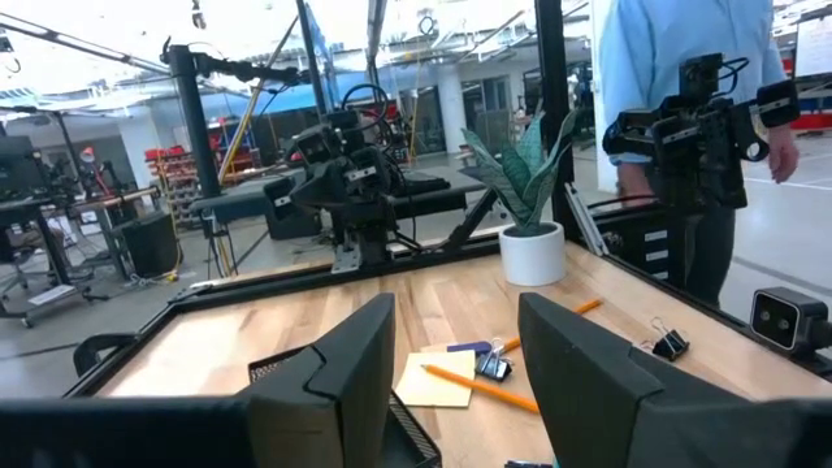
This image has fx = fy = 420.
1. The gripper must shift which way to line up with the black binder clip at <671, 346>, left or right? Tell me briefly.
My answer: right.
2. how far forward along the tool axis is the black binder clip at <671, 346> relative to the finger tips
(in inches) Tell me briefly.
9.5 inches or so.
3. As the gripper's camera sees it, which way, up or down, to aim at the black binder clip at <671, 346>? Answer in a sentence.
Camera frame says down.
